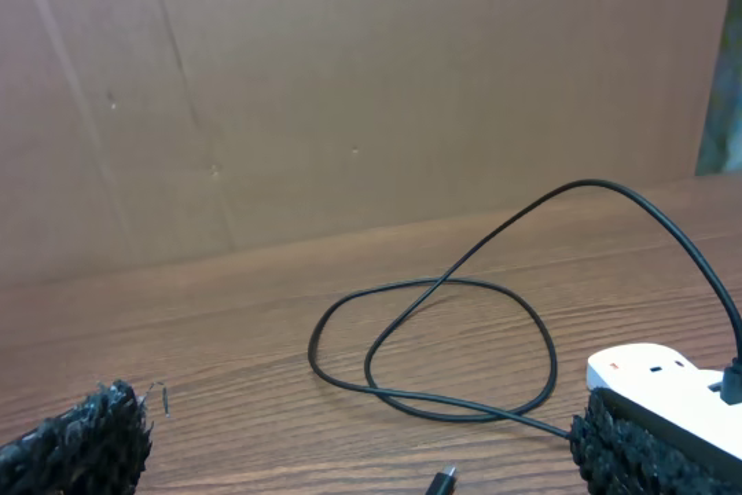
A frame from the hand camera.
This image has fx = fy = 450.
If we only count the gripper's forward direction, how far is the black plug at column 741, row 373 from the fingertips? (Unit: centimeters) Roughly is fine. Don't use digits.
Five centimetres
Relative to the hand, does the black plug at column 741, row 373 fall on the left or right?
Right
